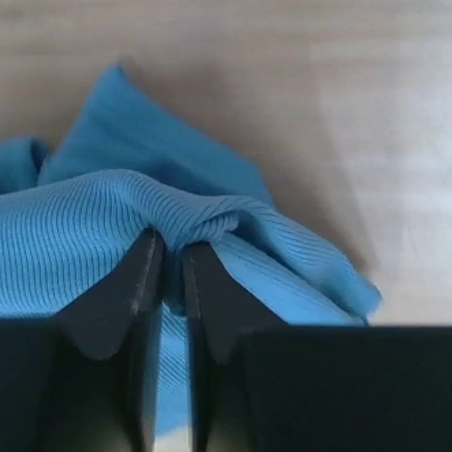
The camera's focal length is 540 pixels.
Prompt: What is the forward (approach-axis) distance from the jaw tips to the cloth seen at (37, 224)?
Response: 0.3 in

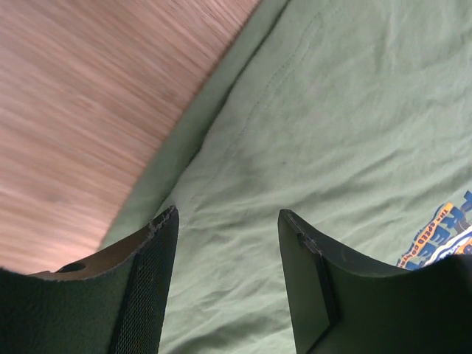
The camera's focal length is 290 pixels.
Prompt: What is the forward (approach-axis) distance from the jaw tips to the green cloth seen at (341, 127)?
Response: 2.2 in

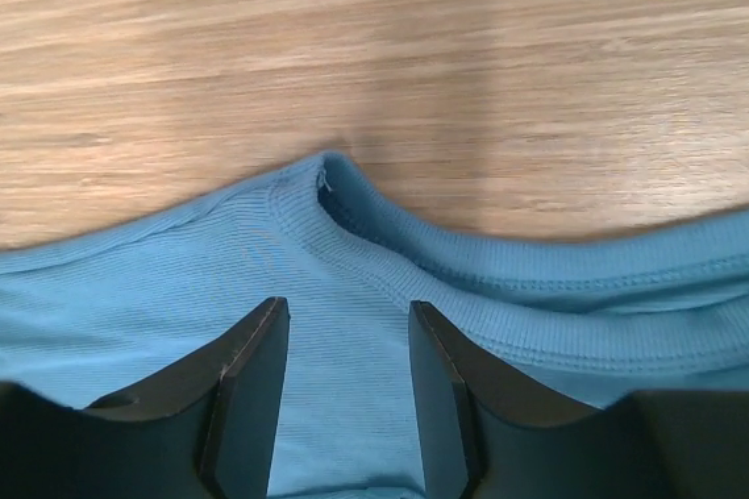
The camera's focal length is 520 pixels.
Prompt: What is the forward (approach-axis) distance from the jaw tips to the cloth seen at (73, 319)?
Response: 1.9 in

